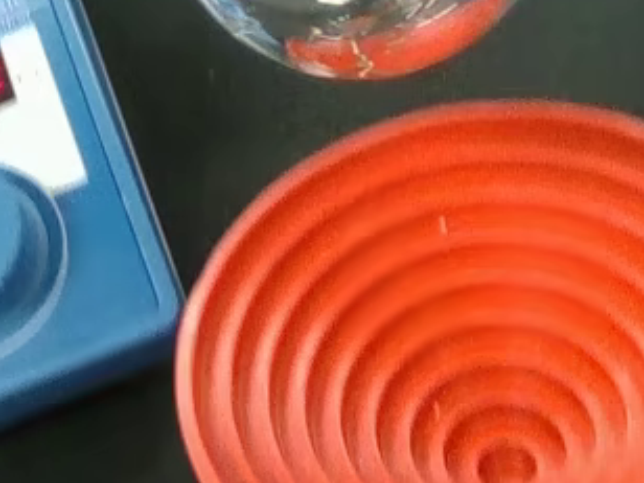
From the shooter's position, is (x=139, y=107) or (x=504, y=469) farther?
(x=139, y=107)

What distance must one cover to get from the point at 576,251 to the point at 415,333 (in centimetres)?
3.0

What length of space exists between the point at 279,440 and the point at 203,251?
0.090 meters

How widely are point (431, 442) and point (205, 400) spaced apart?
0.041 meters

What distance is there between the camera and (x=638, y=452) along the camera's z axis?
200mm

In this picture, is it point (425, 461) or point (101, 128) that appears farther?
point (101, 128)

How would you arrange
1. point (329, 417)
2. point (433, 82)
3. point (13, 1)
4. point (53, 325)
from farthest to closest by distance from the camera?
point (433, 82), point (13, 1), point (53, 325), point (329, 417)

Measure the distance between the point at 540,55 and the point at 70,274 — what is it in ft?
0.416

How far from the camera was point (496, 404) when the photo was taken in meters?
0.218

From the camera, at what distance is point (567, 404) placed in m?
0.215

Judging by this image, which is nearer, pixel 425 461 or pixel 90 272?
pixel 425 461

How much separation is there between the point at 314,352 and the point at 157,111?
0.123 m

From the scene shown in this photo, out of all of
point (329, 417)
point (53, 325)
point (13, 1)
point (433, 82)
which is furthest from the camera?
point (433, 82)

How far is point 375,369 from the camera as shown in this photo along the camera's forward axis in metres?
0.218

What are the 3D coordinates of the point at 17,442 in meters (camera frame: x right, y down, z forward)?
(-0.062, 0.041, 0.258)

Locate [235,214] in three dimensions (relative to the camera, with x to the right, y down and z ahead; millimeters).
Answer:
(-20, -6, 289)

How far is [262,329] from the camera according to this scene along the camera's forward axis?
0.692 feet

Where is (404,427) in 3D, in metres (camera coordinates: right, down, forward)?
(0.013, 0.031, 0.216)

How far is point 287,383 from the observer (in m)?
0.210

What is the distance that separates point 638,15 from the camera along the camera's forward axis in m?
0.306

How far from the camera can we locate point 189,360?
199mm

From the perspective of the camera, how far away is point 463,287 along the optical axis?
21.9 centimetres

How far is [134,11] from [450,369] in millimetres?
168
